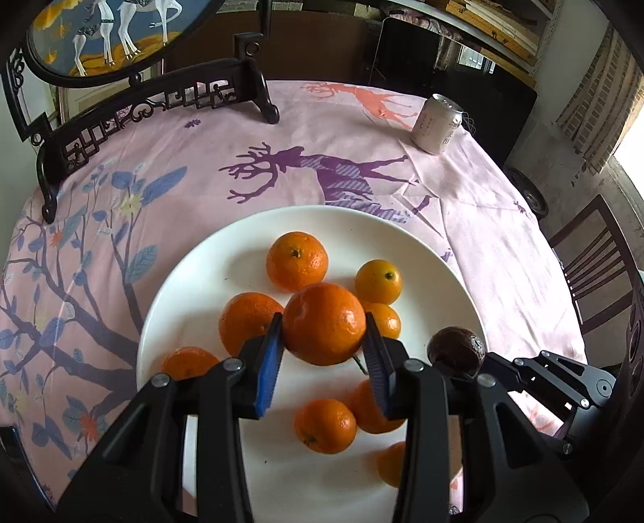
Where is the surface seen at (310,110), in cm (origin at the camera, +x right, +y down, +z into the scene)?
(-2.0, -23.7, 35.5)

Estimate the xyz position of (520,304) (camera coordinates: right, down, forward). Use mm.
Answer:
(236, 58, 221)

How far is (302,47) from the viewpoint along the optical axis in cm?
70.4

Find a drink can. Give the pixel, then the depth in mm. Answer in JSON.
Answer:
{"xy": [436, 122], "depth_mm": 302}

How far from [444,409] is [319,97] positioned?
47.3 centimetres

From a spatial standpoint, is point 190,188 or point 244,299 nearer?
point 244,299

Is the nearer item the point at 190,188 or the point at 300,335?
the point at 300,335

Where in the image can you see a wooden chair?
(591, 257)

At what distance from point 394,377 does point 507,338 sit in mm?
217

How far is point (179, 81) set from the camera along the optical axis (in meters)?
0.242

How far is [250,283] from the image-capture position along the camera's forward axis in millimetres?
182

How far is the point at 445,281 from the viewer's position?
0.190 metres

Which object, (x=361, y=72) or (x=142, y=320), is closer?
(x=142, y=320)

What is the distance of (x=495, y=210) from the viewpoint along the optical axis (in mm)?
294

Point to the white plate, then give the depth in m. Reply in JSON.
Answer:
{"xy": [209, 266], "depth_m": 0.167}

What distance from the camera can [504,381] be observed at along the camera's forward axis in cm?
11.1

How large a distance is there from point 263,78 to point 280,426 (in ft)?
1.336

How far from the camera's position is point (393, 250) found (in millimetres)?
203

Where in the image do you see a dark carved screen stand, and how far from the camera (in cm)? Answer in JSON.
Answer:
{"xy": [172, 86], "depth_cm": 24.0}

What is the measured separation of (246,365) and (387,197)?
0.230m

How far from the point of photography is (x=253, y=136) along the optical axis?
294 millimetres
